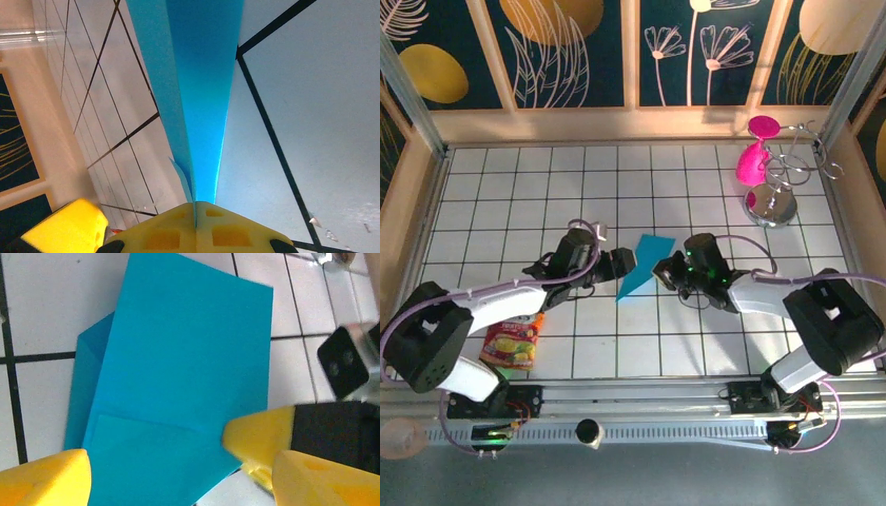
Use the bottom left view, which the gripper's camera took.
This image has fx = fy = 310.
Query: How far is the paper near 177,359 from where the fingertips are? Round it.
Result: Approx. 8 centimetres
